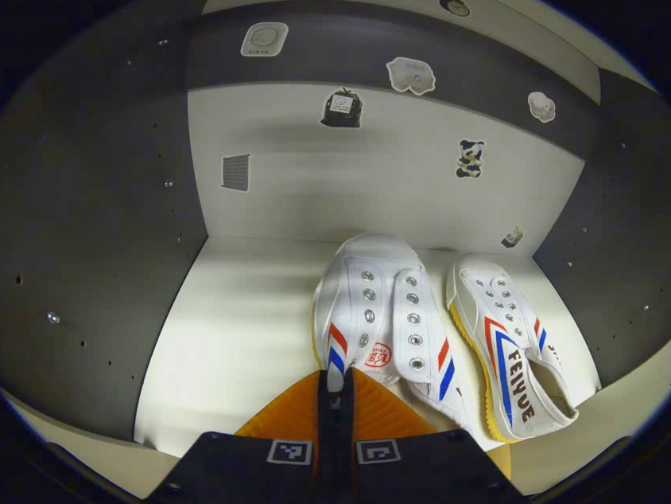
Check if the surface at (410, 216) is closer to camera than the surface at (282, 347). (Y/N) N
Please compute the straight-line distance between the surface at (452, 120) and the surface at (447, 289). around 20.1 cm
Camera distance of the surface at (452, 120)? around 20.9 cm
The surface at (447, 289) farther than the surface at (137, 334) by? around 10.3 cm
How far back from the lens is the surface at (323, 219)? around 29.3 cm
Please report the distance between the lens and the surface at (450, 341). around 21.0 cm
